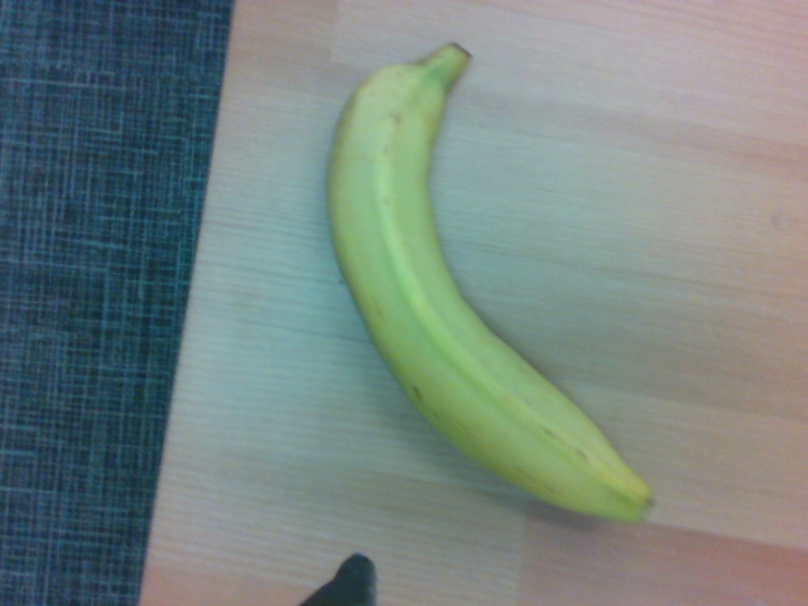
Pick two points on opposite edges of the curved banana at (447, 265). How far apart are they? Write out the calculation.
True size ≈ 15.3 cm
Opposite edges: (369, 77), (545, 500)
Size in the image = √((545 - 369)² + (500 - 77)²) = 458 px
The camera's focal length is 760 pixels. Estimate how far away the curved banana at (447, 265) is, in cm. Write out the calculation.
Depth = focal length · true size / size in the image = 760 · 15.3 / 458 = 25.4 cm
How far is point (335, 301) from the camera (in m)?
0.28
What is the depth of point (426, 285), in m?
0.25
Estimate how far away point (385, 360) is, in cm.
25.4
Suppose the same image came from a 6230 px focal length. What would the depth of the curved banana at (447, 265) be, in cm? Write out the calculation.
Depth = focal length · true size / size in the image = 6230 · 15.3 / 458 = 208.1 cm
